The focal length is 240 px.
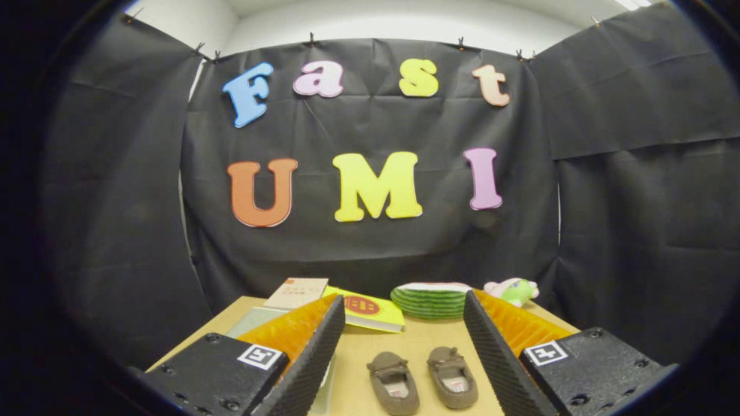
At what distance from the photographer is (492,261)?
3.168ft

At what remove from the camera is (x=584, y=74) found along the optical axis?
59.4cm

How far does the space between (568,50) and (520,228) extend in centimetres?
112.8

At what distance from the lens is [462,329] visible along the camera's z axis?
0.634m

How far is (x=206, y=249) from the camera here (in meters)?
1.009

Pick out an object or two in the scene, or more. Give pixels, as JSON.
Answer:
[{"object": "box", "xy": [255, 320]}]

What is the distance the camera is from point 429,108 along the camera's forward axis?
101.0 cm

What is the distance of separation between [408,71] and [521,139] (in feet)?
2.235

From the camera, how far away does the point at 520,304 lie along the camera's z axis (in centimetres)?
57.6

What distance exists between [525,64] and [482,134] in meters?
0.675

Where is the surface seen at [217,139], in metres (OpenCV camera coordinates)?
(-0.788, -0.376, 0.999)

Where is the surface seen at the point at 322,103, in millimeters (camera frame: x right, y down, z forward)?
(-234, -552, 1020)

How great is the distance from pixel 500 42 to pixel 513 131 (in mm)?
758

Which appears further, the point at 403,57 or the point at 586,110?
the point at 403,57

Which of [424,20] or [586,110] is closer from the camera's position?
[586,110]

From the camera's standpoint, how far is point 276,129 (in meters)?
1.017

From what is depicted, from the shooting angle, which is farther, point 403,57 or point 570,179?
point 403,57

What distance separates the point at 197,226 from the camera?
100.4 cm
